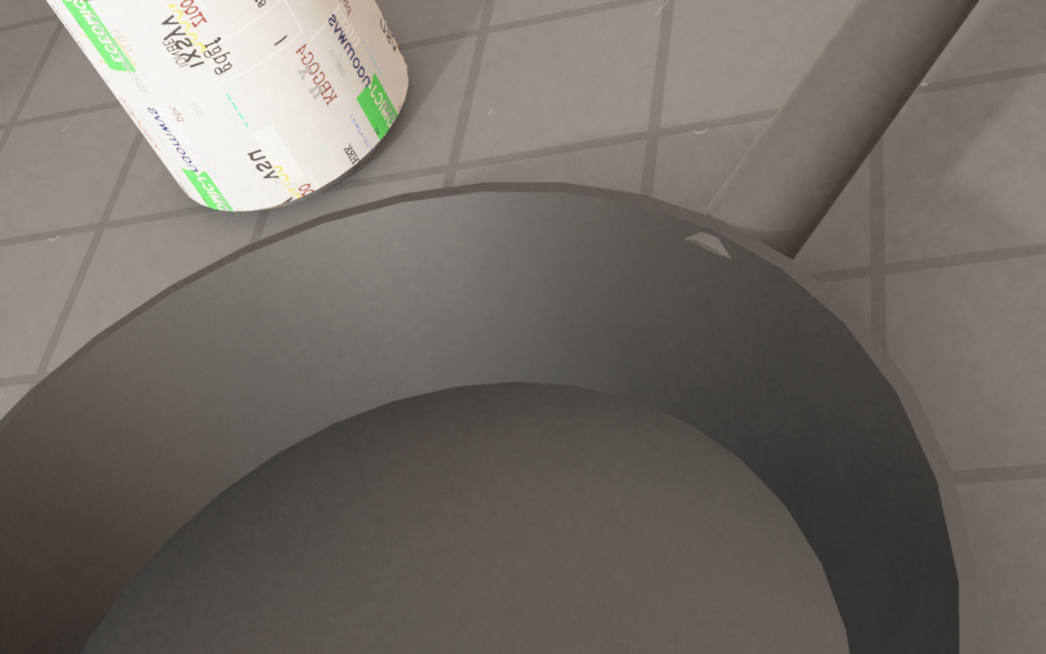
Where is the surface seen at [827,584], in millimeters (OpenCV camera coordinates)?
(61, 51, 305)

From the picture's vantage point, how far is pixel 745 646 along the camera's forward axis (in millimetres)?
303

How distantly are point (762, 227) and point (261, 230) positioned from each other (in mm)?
180

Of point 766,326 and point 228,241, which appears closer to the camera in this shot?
point 766,326

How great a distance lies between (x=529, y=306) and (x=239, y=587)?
0.310 ft

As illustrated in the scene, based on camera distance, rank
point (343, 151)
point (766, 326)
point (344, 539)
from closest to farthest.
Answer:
1. point (766, 326)
2. point (344, 539)
3. point (343, 151)

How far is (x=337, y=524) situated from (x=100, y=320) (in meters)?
0.13

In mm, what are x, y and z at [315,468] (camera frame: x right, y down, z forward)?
(-51, 35, 374)

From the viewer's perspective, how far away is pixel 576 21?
1.507 ft

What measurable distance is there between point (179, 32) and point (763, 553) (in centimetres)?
20.3

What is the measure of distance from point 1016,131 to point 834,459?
11.7 centimetres

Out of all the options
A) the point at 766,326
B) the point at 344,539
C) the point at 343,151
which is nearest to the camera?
the point at 766,326

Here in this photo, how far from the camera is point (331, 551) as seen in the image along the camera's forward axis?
355 millimetres

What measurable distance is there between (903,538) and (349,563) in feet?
0.44

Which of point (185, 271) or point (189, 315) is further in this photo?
point (185, 271)

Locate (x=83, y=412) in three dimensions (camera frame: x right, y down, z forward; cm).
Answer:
(-10.5, 2.0, 36.7)

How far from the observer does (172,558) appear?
0.37 meters

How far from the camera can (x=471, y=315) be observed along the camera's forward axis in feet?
1.20

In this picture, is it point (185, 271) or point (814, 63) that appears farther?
point (185, 271)

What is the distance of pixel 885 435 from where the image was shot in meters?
0.28

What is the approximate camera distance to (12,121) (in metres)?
0.54

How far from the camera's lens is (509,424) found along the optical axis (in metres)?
0.36

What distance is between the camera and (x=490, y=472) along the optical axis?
354mm
